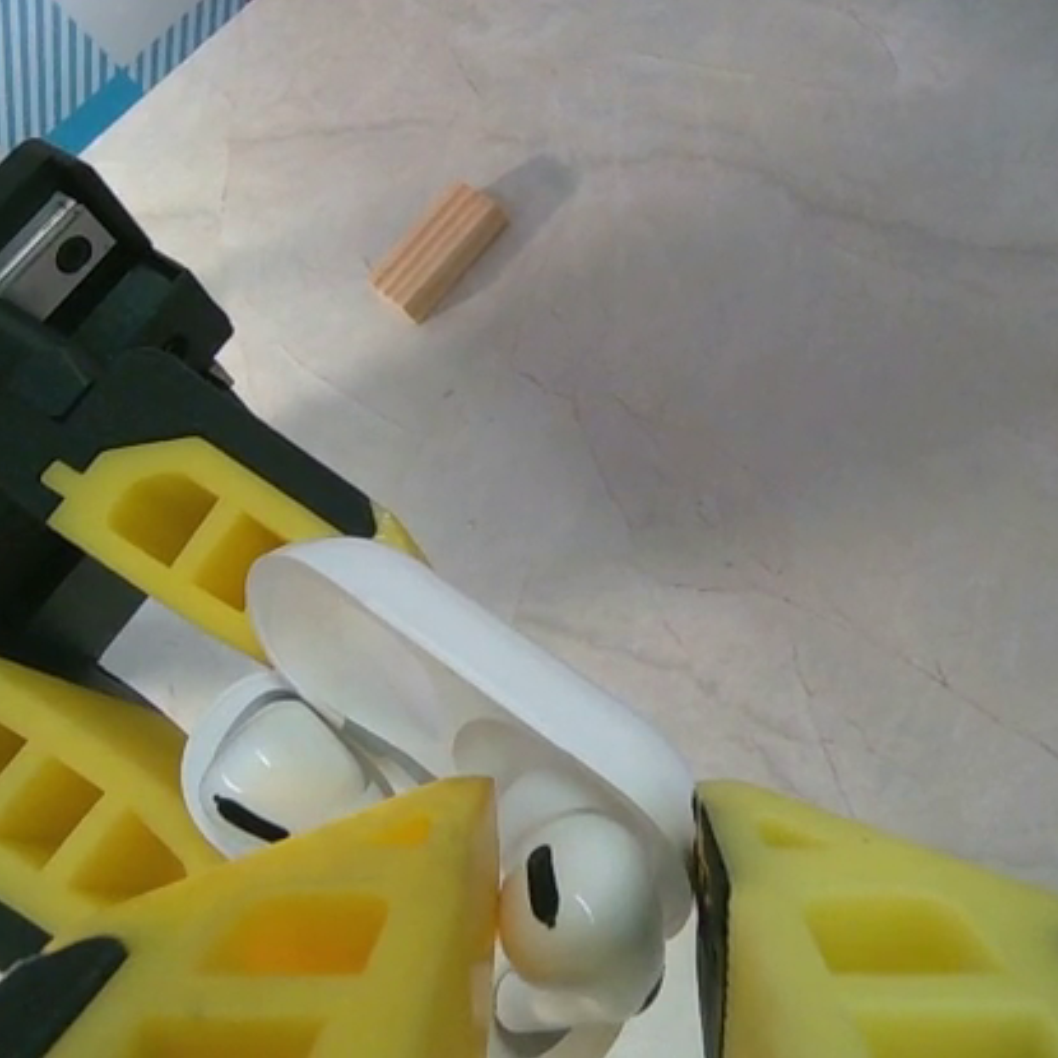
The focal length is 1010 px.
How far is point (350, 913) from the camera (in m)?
0.07
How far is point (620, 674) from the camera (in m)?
0.33
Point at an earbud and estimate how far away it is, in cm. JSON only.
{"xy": [281, 776], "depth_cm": 11.3}
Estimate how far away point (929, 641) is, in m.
0.30
